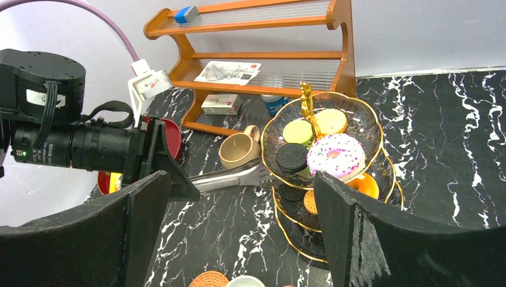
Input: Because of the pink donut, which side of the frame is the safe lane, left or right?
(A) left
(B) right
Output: (A)
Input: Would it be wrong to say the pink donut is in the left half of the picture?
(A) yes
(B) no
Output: (A)
